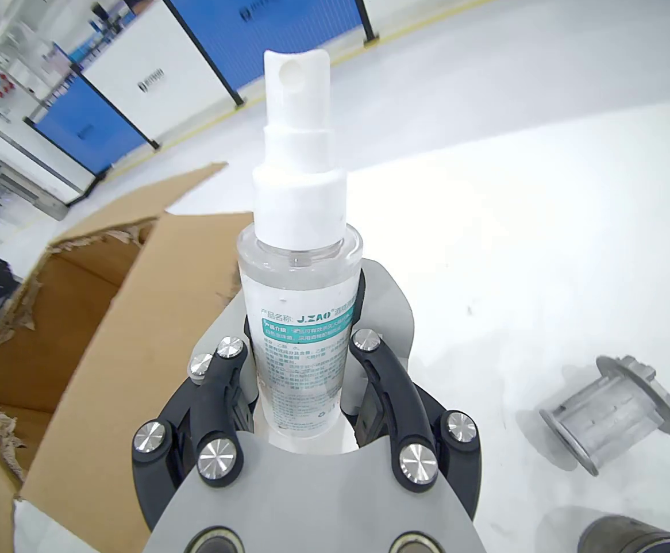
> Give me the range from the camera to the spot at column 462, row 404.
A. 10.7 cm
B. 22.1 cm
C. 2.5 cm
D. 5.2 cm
B. 22.1 cm
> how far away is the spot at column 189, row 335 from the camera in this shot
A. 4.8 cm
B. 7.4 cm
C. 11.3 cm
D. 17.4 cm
D. 17.4 cm
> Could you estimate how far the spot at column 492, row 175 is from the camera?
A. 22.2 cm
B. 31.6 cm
B. 31.6 cm
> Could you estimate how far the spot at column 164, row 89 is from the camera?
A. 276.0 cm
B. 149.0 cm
A. 276.0 cm
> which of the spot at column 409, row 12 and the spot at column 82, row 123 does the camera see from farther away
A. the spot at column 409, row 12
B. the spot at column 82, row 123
B. the spot at column 82, row 123
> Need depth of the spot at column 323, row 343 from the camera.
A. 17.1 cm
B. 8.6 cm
B. 8.6 cm
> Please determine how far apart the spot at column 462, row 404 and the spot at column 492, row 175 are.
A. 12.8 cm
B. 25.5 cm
B. 25.5 cm
